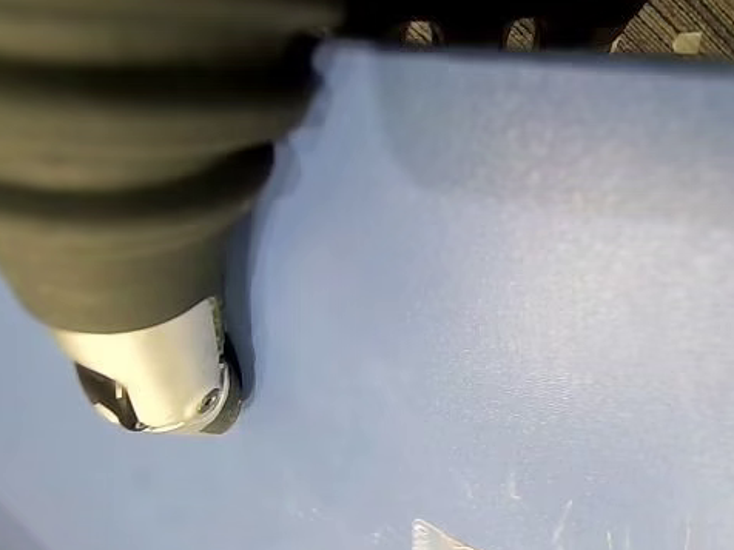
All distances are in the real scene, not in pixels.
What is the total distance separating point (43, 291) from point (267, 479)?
0.243ft

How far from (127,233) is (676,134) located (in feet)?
0.235

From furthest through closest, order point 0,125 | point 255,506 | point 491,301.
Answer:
point 255,506, point 491,301, point 0,125

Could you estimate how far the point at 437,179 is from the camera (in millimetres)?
73

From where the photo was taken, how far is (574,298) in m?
0.070

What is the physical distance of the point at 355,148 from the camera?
3.00 inches

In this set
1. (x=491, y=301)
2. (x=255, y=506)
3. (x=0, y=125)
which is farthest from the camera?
(x=255, y=506)

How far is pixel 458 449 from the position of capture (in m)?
0.092

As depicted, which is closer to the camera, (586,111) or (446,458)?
(586,111)

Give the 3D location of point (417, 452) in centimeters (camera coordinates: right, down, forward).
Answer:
(1.0, 3.5, 9.7)

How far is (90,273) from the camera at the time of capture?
7.4cm

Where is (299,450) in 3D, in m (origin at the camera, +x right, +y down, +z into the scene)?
(-0.016, 0.041, 0.114)

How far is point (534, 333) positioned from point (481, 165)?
27 mm

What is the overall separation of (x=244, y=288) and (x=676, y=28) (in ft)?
2.127

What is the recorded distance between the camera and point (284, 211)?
8.7 cm

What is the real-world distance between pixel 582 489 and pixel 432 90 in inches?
2.72

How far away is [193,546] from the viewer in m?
0.159

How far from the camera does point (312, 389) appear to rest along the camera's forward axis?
0.103 m

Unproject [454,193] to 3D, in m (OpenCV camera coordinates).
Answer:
(0.013, -0.012, 0.073)

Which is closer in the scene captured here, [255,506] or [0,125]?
[0,125]

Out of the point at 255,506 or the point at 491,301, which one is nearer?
the point at 491,301

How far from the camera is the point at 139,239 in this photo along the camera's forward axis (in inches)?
2.77

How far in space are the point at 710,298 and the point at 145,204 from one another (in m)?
0.076
